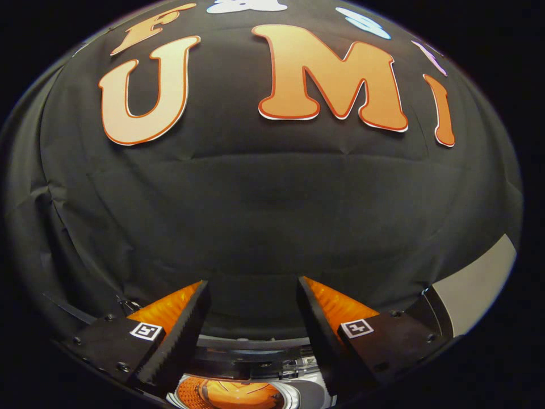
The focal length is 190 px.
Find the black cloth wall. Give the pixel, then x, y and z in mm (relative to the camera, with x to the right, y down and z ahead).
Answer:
(255, 199), at (-39, -14, 421)

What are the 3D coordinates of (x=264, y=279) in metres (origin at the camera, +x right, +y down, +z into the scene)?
(-0.022, 0.268, 0.541)

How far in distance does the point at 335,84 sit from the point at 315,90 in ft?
0.17

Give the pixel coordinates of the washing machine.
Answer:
(303, 392)

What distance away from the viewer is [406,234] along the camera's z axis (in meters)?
0.49

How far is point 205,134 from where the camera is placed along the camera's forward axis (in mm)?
346

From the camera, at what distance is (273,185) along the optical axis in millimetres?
408

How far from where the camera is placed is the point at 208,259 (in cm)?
50.5

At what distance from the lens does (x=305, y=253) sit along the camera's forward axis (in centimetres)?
49.9

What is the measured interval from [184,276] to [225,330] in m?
0.43

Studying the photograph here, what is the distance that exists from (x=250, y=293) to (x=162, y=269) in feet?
1.08

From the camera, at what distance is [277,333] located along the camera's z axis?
2.167 feet

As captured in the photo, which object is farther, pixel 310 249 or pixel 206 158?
pixel 310 249

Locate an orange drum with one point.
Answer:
(230, 395)

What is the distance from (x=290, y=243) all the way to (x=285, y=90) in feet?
1.38

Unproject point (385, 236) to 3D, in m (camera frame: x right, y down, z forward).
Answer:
(0.349, 0.107, 0.490)

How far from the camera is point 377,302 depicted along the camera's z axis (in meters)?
0.66

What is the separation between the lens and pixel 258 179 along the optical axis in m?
0.40

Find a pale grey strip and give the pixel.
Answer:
(479, 282)

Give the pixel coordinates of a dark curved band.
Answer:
[249,363]

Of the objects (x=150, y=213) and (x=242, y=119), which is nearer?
(x=242, y=119)

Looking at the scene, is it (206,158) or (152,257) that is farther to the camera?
(152,257)
